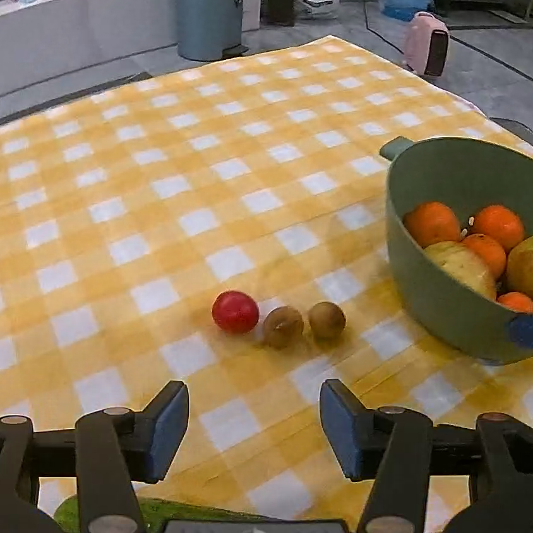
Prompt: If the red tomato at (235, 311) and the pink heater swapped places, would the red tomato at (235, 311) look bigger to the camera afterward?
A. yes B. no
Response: B.

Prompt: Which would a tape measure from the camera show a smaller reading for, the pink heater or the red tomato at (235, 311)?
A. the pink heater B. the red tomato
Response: B.

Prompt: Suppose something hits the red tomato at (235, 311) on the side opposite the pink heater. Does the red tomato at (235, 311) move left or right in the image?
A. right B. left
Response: A.

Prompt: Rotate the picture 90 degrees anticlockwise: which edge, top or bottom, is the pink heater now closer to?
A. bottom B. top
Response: B.

